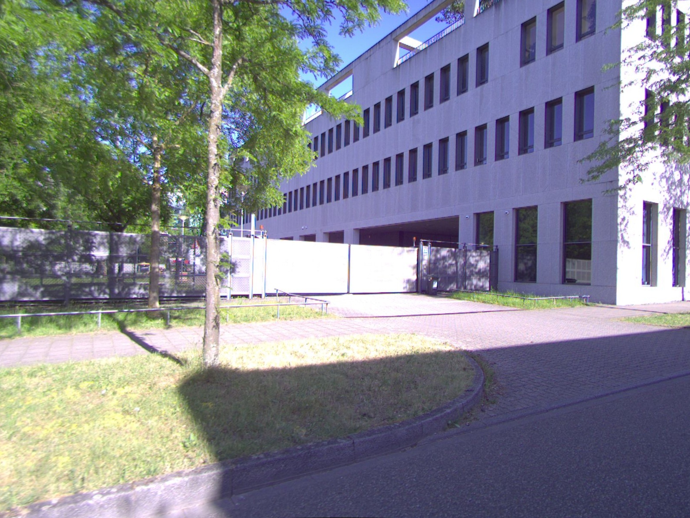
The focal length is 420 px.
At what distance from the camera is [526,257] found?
82.0ft

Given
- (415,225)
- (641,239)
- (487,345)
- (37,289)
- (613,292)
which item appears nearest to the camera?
(487,345)

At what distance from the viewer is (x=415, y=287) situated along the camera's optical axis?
2071 cm

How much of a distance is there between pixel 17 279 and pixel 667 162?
1080 inches

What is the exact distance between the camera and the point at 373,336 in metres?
7.89

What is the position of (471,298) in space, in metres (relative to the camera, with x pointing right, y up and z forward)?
(4.98, -1.51, 16.77)

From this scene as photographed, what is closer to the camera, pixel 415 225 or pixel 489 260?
pixel 489 260

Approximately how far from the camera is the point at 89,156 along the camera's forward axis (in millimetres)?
9039

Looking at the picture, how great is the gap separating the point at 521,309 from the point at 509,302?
2.27m

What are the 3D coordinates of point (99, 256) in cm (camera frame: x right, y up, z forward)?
(-782, 8, 1348)

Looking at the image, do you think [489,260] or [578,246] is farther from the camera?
[578,246]

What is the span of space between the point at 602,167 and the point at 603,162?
4210 mm

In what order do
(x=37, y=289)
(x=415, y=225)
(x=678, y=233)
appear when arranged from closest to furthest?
(x=37, y=289) < (x=678, y=233) < (x=415, y=225)

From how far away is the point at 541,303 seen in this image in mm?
15779

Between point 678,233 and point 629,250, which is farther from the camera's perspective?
point 678,233

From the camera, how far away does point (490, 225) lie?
23.8 meters

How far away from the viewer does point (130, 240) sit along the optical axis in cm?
1396

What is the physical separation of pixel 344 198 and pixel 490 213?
16.3 meters

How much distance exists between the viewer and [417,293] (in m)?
18.3

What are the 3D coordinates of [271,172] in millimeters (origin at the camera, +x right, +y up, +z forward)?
(-1960, 2190, 11238)

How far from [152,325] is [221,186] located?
4.86 meters

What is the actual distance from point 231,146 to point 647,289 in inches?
856

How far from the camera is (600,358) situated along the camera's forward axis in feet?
23.6
